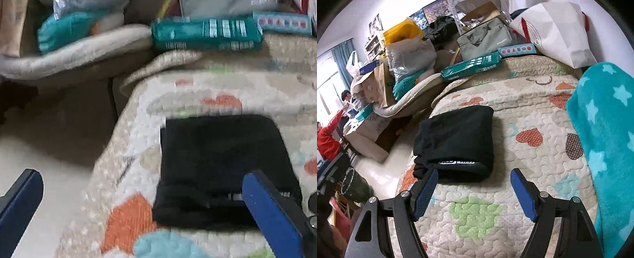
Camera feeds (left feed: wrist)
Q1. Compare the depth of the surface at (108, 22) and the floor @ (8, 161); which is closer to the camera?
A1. surface at (108, 22)

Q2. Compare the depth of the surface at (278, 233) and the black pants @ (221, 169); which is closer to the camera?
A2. surface at (278, 233)

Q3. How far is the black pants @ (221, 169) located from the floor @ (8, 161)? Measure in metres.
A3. 0.946

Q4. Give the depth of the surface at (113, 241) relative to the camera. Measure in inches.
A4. 11.0

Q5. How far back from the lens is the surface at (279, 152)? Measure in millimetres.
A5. 300

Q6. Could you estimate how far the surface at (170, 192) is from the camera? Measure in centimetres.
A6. 28.9

